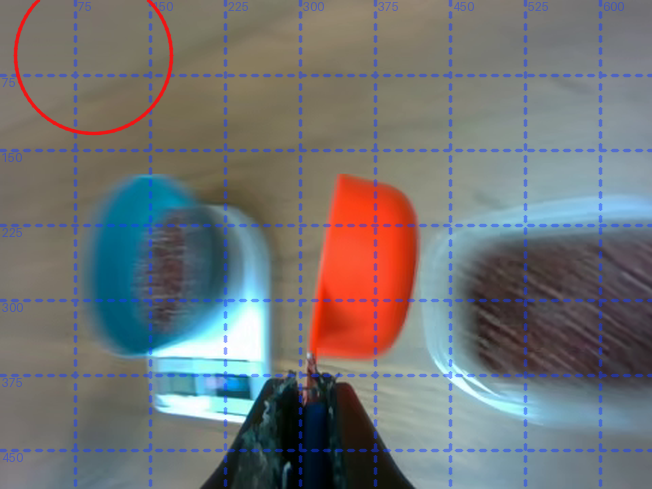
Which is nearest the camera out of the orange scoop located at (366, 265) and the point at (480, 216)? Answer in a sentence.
In this photo, of the orange scoop located at (366, 265) and the point at (480, 216), the one closer to the camera is the orange scoop located at (366, 265).
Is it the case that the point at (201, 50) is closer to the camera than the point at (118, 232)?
No
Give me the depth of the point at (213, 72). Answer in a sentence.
The camera is separated from the point at (213, 72) by 526 millimetres.
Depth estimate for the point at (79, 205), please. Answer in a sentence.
The z-distance from the camera to the point at (79, 205) is 648 millimetres.
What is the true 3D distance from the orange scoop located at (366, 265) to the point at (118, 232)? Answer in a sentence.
From the orange scoop located at (366, 265) to the point at (118, 232) it is 403 millimetres.
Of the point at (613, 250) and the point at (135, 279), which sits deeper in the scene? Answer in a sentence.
Given the point at (613, 250) and the point at (135, 279), the farther one from the lens is the point at (135, 279).
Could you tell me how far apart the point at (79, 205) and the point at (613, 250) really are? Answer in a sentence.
The distance of the point at (79, 205) from the point at (613, 250) is about 664 millimetres.
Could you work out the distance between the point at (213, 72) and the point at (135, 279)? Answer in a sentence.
distance from the point at (213, 72) to the point at (135, 279) is roughly 260 millimetres
